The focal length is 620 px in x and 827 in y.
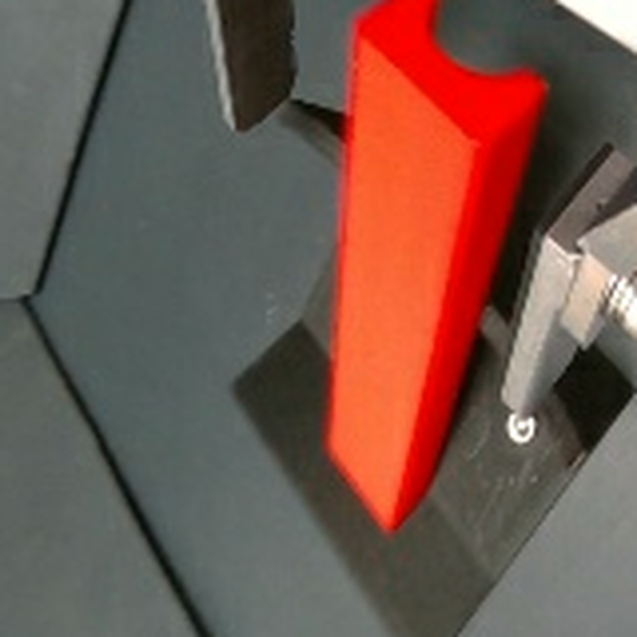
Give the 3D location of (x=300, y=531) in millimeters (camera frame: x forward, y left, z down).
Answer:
(301, 8, 78)

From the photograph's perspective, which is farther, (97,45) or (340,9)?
(97,45)

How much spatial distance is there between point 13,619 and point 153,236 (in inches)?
6.96

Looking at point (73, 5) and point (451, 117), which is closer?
point (451, 117)

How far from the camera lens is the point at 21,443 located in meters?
0.386

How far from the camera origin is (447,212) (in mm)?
136

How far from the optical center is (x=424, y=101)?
0.128 metres

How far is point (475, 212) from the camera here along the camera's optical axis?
13.4cm

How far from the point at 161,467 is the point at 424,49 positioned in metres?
0.274

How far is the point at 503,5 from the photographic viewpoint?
0.228m

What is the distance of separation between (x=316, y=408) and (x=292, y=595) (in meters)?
0.085

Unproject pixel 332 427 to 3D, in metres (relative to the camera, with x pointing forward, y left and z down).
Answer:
(0.242, -0.006, 0.032)

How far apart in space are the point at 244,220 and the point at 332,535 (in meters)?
0.127

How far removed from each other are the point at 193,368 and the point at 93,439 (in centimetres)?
9.1

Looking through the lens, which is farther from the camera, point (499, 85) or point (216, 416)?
point (216, 416)

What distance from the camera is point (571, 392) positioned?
0.588ft

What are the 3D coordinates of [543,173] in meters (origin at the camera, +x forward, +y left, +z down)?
(0.223, -0.082, -0.040)

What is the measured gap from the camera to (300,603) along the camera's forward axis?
0.997 ft

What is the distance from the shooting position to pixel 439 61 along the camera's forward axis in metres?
0.132

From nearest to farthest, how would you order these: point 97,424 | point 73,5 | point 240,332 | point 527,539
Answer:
point 527,539
point 240,332
point 73,5
point 97,424

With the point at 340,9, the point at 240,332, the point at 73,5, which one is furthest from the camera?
the point at 73,5

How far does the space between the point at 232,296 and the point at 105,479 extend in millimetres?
129

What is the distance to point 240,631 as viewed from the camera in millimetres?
330
